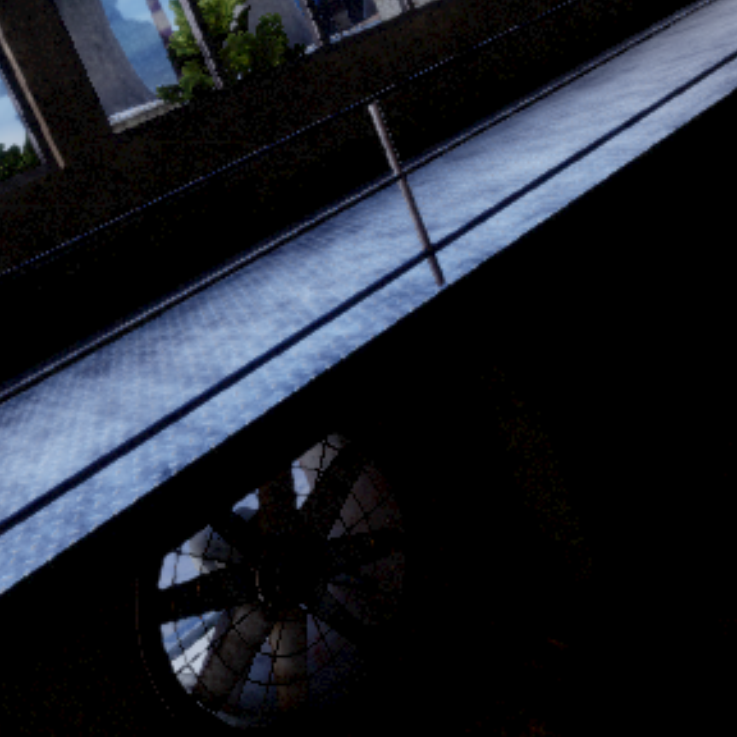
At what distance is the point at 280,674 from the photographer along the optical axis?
217 inches

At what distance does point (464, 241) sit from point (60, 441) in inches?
67.1

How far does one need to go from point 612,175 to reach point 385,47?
3.10m

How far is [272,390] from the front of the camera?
2.48 meters

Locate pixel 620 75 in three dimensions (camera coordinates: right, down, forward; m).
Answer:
(1.66, -2.00, 5.80)

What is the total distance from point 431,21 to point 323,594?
167 inches

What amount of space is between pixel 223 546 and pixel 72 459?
3162mm

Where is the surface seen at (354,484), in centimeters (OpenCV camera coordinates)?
(-14, 86, 625)

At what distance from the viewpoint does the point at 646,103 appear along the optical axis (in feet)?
14.7

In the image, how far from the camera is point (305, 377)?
8.13 ft

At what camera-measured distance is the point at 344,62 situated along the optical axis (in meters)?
5.68

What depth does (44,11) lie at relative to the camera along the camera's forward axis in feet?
14.0

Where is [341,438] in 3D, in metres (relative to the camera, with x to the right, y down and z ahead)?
(-0.22, 0.48, 5.74)

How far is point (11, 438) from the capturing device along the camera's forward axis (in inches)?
121

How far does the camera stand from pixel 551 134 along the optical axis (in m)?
4.73

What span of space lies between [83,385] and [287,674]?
291cm

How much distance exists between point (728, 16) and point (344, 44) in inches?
114

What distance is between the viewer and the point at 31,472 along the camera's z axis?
8.53 feet
